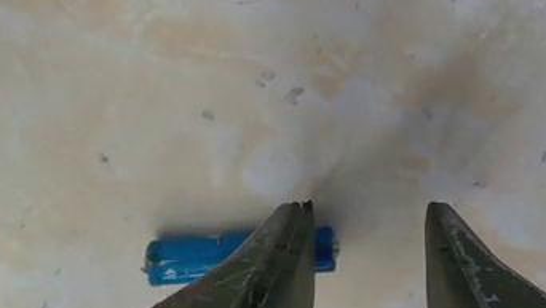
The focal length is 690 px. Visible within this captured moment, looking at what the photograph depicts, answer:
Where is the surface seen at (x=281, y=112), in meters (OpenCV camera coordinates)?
(0.002, -0.009, 0.148)

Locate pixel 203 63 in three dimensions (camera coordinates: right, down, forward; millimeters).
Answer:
(-14, -19, 144)

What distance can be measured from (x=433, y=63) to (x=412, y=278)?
2.24 inches

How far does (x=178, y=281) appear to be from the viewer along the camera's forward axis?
16.5cm

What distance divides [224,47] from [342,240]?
0.054m

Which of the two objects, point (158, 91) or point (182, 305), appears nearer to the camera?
point (182, 305)

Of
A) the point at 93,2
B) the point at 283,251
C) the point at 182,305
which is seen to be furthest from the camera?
the point at 93,2

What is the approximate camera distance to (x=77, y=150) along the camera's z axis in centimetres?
15.8

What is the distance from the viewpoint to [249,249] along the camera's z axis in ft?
0.373

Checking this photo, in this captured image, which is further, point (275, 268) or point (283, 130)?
point (283, 130)

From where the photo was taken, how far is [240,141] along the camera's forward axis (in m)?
0.152

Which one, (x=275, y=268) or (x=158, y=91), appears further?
(x=158, y=91)

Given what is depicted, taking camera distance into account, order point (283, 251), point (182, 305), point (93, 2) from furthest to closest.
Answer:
1. point (93, 2)
2. point (283, 251)
3. point (182, 305)

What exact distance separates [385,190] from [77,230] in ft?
0.235

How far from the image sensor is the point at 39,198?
16.5 cm

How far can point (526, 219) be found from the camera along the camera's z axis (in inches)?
6.12

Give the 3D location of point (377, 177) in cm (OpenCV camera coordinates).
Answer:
(2.4, 0.5, 15.4)

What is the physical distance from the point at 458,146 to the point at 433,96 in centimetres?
1.4

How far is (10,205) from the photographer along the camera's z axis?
0.167 meters

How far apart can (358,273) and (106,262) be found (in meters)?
0.060

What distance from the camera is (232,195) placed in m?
0.160

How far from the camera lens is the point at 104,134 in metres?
0.155
